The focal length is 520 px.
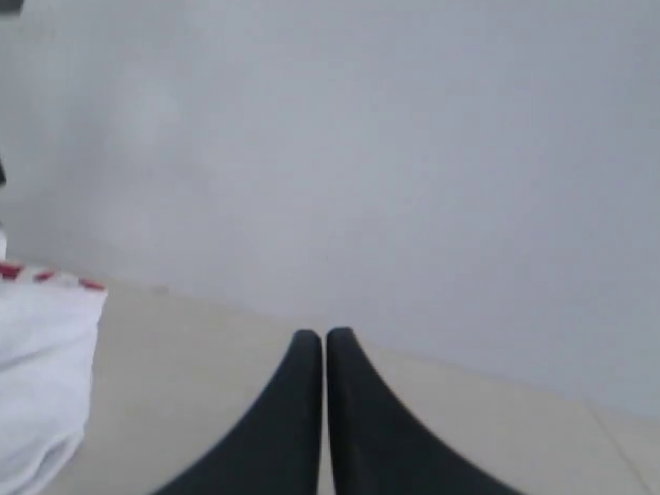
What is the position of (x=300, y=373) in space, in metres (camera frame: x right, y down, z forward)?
(-0.005, 0.023, 0.095)

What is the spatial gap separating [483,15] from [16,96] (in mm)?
496

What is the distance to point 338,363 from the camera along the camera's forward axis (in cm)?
10.0

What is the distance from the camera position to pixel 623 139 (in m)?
0.51

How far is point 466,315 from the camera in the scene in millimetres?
604

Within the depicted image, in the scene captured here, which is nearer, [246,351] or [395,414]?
[395,414]

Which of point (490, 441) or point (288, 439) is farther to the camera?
point (490, 441)

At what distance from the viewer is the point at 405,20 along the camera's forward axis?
1.607ft

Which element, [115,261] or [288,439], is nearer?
[288,439]

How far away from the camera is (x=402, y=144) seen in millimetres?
535

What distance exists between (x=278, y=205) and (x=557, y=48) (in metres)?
0.32

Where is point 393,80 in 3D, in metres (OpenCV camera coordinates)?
(0.063, -0.165, 0.512)

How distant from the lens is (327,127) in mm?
539

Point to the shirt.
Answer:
(32,385)

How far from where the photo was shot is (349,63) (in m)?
0.51

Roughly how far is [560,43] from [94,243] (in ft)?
1.80

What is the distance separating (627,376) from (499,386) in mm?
140

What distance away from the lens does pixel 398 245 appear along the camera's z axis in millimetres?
581
